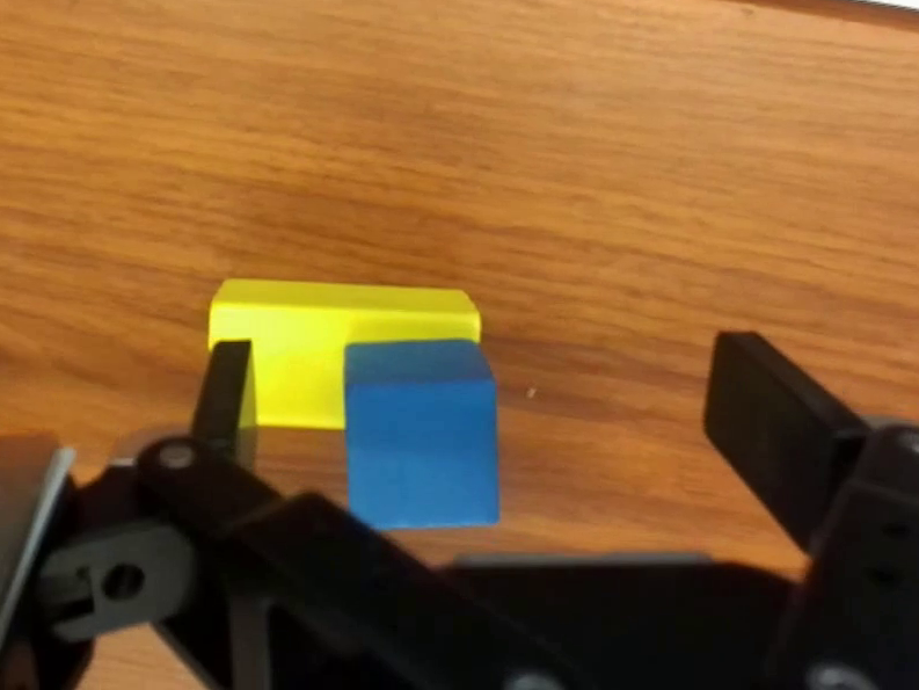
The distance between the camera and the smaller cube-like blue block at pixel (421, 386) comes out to 0.160 metres.
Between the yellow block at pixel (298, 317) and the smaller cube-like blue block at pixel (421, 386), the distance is 0.039 metres.
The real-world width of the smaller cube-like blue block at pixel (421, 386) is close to 0.029 metres.
